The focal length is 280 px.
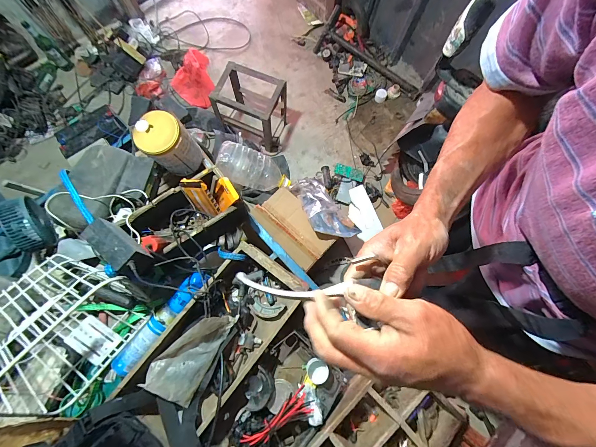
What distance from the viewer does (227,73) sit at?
117.1 centimetres

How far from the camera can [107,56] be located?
1484 mm

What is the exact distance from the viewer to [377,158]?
138.2 centimetres

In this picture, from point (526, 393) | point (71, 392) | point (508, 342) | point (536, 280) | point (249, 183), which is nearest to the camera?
point (526, 393)

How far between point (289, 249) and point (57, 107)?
1.37 meters

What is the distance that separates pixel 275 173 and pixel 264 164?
6.1 cm

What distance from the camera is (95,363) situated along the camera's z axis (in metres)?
0.74

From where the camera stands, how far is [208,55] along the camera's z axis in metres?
1.48

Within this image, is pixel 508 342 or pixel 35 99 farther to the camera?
pixel 35 99

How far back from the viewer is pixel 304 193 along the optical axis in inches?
42.90

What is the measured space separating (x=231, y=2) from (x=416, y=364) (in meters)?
2.01

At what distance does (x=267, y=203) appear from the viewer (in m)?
1.10

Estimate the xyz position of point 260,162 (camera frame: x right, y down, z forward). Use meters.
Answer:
(-0.166, -0.273, 1.238)

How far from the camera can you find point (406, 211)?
1.25 meters

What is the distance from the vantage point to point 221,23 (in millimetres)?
1554

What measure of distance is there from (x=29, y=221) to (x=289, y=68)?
4.357ft

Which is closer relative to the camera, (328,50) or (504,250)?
(504,250)

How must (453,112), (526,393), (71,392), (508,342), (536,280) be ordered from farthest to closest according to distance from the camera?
(453,112), (71,392), (508,342), (536,280), (526,393)

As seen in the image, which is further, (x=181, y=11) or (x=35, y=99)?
(x=181, y=11)

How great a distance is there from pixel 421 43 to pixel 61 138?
1.71 metres

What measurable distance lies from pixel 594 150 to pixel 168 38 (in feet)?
6.08

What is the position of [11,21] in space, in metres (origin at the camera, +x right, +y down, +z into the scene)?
(-1.266, -0.894, 1.228)

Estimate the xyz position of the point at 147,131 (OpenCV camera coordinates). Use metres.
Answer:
(-0.404, -0.247, 0.745)
